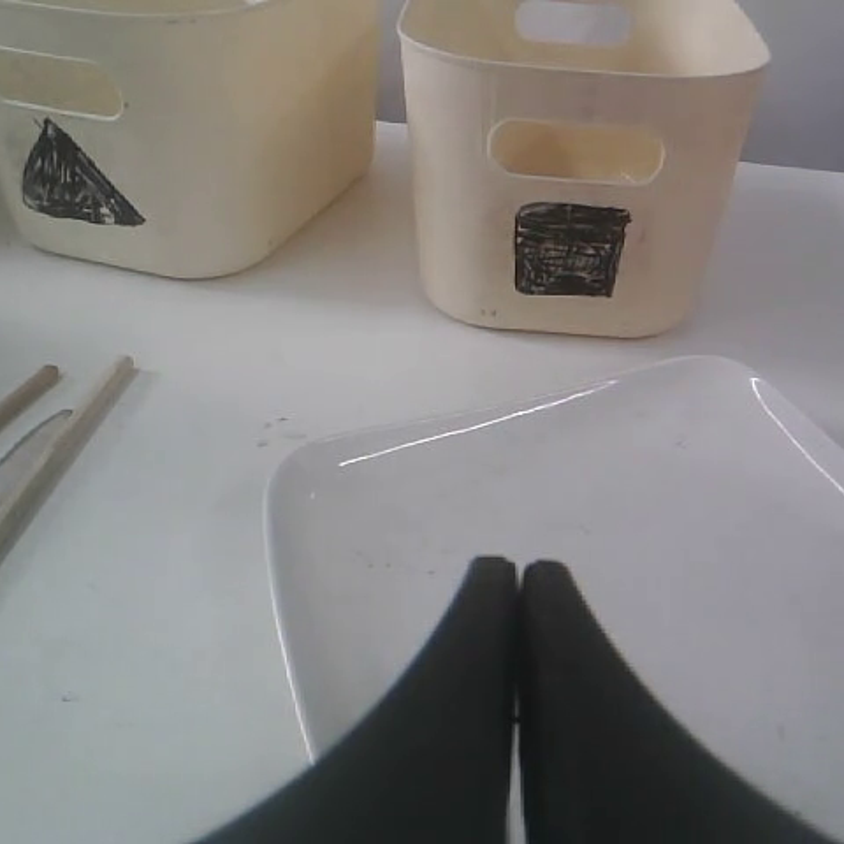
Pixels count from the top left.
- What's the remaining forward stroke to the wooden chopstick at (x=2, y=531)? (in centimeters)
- Approximately 19.5 centimeters
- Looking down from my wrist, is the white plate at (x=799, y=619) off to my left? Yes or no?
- No
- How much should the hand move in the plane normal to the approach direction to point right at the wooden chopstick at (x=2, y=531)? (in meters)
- 0.194 meters left, 0.096 meters down
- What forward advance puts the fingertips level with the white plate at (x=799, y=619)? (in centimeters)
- Approximately 16.7 centimeters
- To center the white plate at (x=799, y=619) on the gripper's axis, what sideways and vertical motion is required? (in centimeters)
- 10.5 centimeters right, 11.9 centimeters down
